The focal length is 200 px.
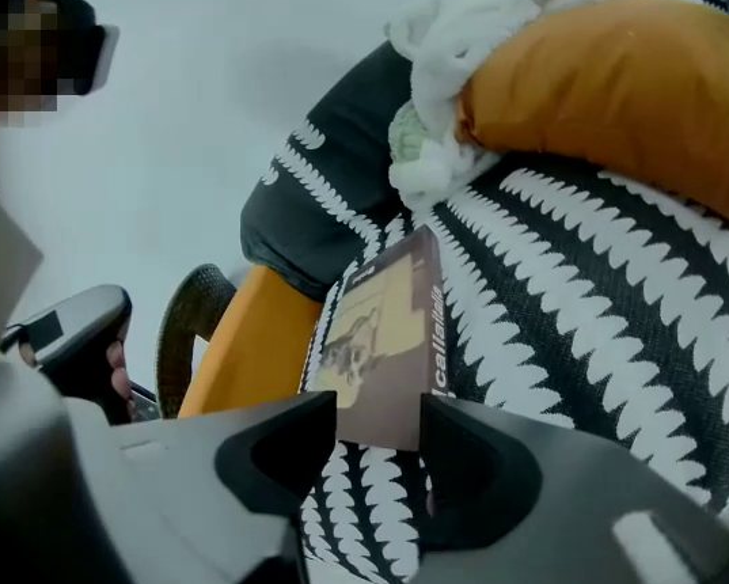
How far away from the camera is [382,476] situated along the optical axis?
0.429 feet

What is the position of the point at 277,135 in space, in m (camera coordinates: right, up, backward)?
(-0.204, 0.358, -0.393)

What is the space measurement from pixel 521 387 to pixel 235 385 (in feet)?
1.16

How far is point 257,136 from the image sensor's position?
390 millimetres

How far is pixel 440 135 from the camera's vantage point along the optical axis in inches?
8.98

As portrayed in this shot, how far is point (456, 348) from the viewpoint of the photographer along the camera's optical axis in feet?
0.48

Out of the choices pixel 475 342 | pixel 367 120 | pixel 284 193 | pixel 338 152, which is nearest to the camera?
pixel 475 342

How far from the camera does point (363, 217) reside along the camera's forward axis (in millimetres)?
422

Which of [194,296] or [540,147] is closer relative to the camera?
[540,147]

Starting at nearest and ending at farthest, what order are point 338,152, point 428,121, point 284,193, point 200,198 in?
point 428,121 < point 338,152 < point 284,193 < point 200,198

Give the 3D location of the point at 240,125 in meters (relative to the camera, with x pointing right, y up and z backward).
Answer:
(-0.294, 0.385, -0.369)

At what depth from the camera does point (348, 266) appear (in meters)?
0.47

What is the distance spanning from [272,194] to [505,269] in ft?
1.55

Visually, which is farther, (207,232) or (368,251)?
(207,232)

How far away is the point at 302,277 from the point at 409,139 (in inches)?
14.51

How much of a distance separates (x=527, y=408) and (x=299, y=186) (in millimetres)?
487

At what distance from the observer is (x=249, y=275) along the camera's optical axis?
0.46 m

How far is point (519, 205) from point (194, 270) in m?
0.61

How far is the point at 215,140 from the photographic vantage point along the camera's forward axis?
0.38 m

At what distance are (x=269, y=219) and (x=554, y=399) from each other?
1.795ft

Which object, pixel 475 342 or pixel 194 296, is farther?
pixel 194 296

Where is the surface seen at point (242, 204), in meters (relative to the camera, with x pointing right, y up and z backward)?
(-0.333, 0.236, -0.497)

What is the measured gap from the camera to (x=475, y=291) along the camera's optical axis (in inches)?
6.36
